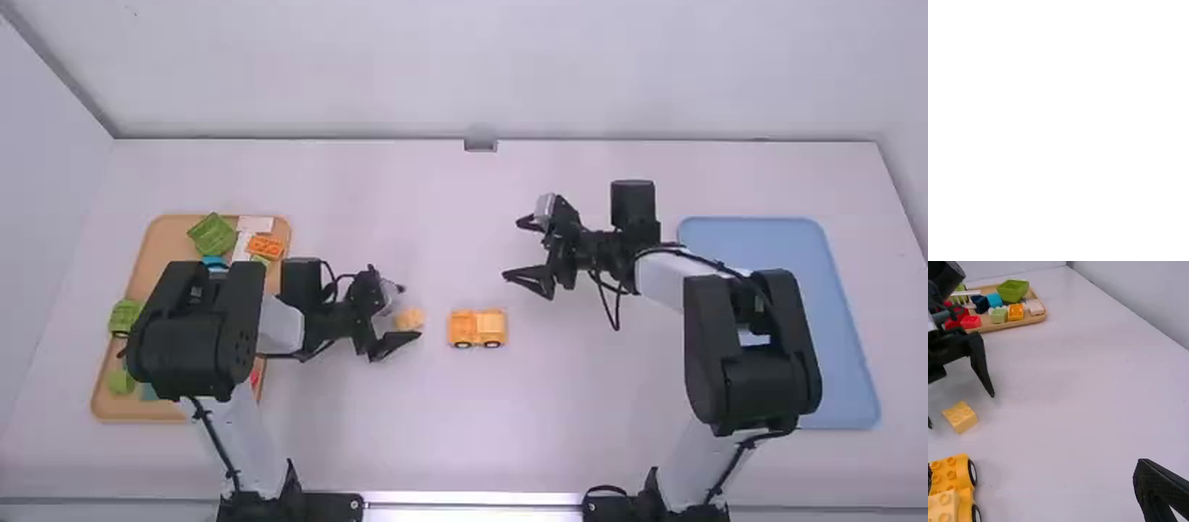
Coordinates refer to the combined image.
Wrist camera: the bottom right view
### Compute the x-y correction (tool frame, no approach) needed to point the gripper at the orange block near [1016, 313]. Measure in centimetres. Roughly is fine.
left by 4 centimetres; up by 3 centimetres

### the depth at the light green block near [998, 314]? Measure in centimetres. Roughly is fine.
47 centimetres

### Would you say the light green block near [998, 314] is left or right of the gripper?
left

### Ignoring left-right and up-down, how far ahead of the fingers along the approach axis is the orange block near [1016, 313]? Measure in centimetres. Roughly is fine.
44 centimetres

